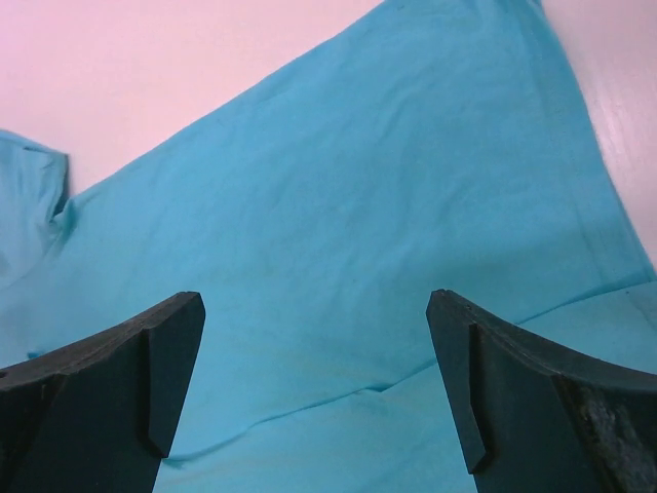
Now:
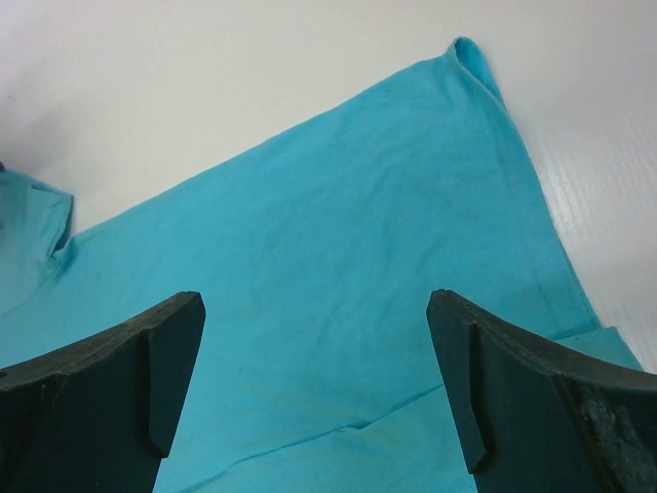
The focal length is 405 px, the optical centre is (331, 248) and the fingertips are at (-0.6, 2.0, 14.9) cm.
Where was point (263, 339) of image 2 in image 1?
[274, 299]
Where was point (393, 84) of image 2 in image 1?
out of view
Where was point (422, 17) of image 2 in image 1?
out of view
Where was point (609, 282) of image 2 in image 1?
out of view
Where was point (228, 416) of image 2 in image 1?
[242, 378]
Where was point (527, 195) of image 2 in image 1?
[570, 125]
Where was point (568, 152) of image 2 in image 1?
[624, 68]
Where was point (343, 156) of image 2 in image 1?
[351, 91]
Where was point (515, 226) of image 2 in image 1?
[555, 163]
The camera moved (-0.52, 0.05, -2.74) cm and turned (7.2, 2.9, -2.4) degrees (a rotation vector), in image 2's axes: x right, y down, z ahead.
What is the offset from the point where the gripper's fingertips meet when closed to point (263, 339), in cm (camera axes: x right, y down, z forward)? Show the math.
Same point in image 1: (274, 299)
Lens distortion: small
Without the rotation = (274, 299) rotated by (-7.2, -2.9, 2.4) degrees = (248, 350)
Shift in x = 248 - 263 = -15 px
Pixels from centre = 248 - 331 = -83 px
Depth = (focal length * move right - pixels from centre * move ahead) / shift = (405 * (-0.52) - (-83) * (-2.74)) / (-15) = (-210.6 - 227.42) / (-15) = -438.02 / (-15) = 29.2 cm
Right of the camera = (x - centre x) * depth / focal length = (263 - 331) * 29.2 / 405 = -4.9 cm
Down from the camera = (y - centre y) * depth / focal length = (339 - 248) * 29.2 / 405 = 6.6 cm
From the fingertips = (right, down, depth) - fingertips = (-4.9, 6.6, 29.2) - (-0.6, 2.0, 14.9) = (-4.3, 4.6, 14.3) cm
Would closing now pinch that exact spot? no
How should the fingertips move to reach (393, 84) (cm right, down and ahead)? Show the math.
Same point in image 1: out of view, so can't triangulate
Depth by eye ~ 27.5 cm
Right of the camera = (x - centre x) * depth / focal length = (393 - 331) * 27.5 / 405 = 4.2 cm
Down from the camera = (y - centre y) * depth / focal length = (84 - 248) * 27.5 / 405 = -11.1 cm
From the fingertips = (right, down, depth) - fingertips = (4.2, -11.1, 27.5) - (-0.6, 2.0, 14.9) = (4.8, -13.1, 12.6) cm
Would closing now pinch that exact spot? no
